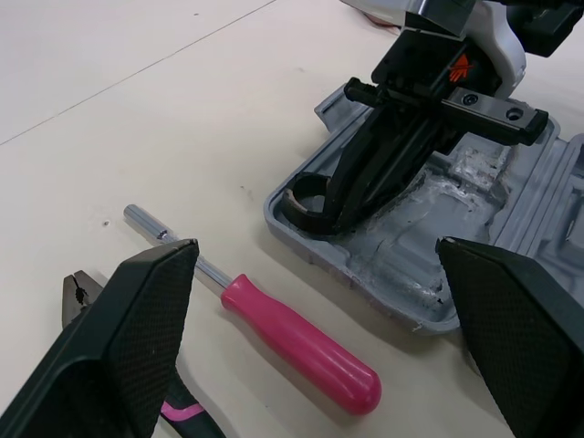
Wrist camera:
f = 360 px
Where in the image can you see the case? (Use "not visible" if it's out of view.) (401, 292)
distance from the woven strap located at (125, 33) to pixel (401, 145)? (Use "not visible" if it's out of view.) not visible
Distance of pixel (485, 54) from the lens? Looks like 16.1 cm.
